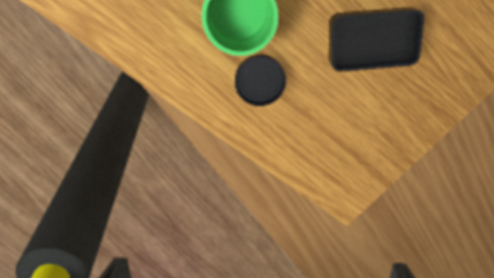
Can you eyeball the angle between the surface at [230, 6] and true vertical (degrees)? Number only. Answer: 90
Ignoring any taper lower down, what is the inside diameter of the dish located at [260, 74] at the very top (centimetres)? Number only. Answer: 5.5
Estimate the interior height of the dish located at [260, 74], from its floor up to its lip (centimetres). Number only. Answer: 0.8
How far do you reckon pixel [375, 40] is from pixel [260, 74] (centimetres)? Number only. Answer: 13.3
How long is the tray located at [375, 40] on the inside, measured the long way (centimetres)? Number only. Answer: 9.3
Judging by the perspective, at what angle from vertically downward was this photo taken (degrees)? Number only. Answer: 26
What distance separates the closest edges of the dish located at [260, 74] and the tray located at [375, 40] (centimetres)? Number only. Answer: 5.1
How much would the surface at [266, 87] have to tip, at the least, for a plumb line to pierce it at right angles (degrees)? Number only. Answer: 0
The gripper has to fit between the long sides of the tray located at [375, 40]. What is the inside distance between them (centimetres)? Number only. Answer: 5.4
